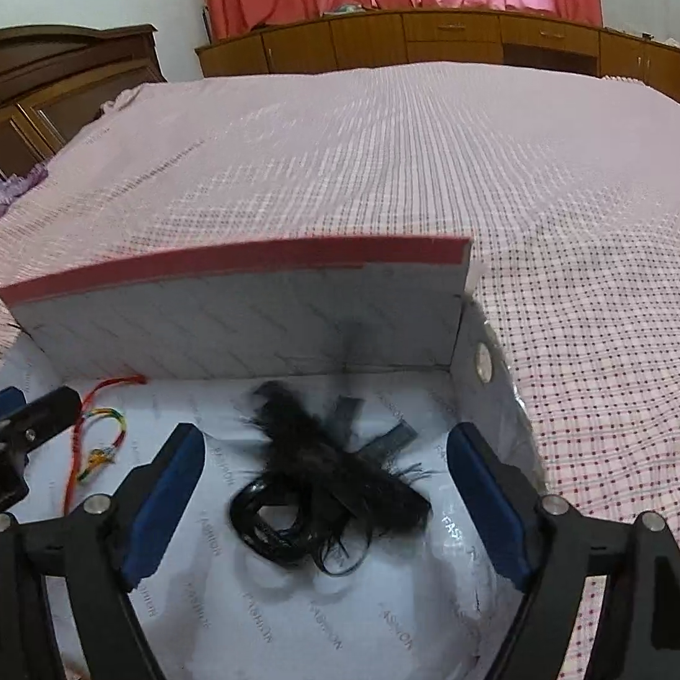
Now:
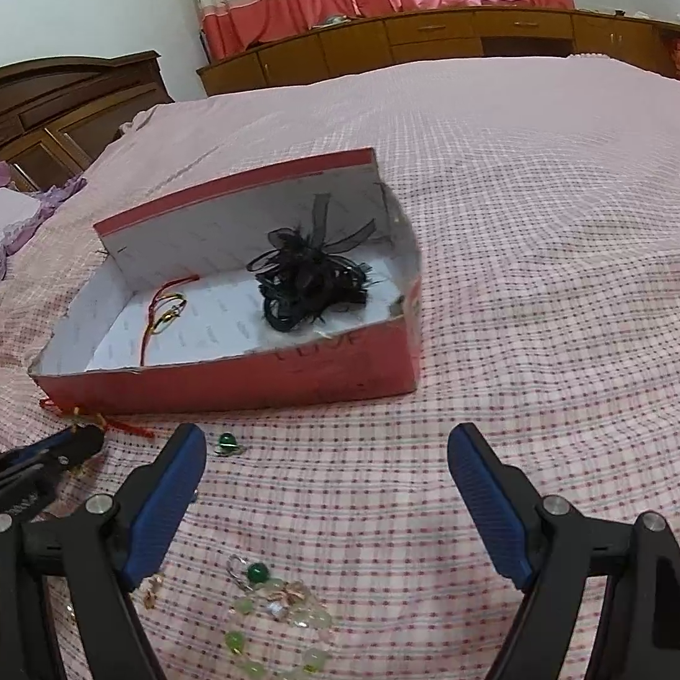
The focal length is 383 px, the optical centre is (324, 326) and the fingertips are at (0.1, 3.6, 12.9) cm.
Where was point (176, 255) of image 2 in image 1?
[114, 346]
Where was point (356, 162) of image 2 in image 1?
[428, 258]
